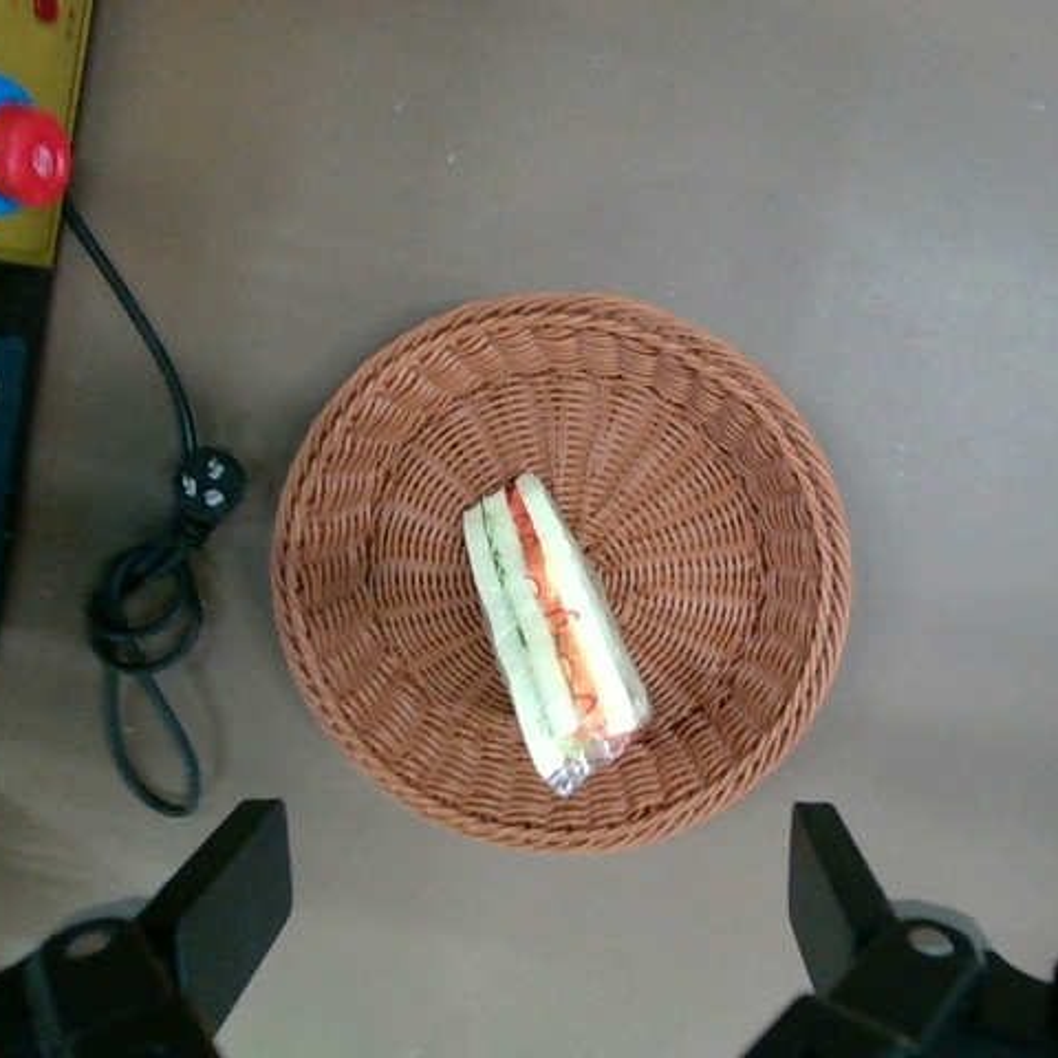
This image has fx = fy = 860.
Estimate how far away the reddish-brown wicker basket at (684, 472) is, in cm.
43.2
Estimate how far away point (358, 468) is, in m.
0.44
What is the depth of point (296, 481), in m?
0.42
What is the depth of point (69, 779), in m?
0.52
